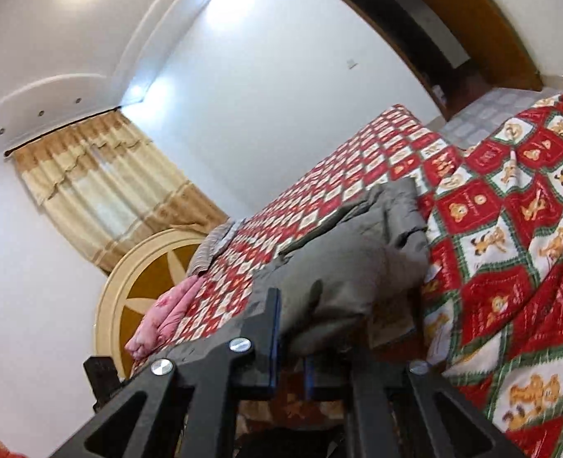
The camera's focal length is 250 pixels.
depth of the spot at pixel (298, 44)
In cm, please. 170.6 centimeters.
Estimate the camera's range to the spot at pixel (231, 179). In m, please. 2.698 meters.
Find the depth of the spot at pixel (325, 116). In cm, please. 204.8 centimeters.
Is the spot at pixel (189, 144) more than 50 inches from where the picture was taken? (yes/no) Yes.
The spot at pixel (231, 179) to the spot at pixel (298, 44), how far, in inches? 61.8 inches.
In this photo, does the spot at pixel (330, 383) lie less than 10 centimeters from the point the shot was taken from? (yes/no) Yes.
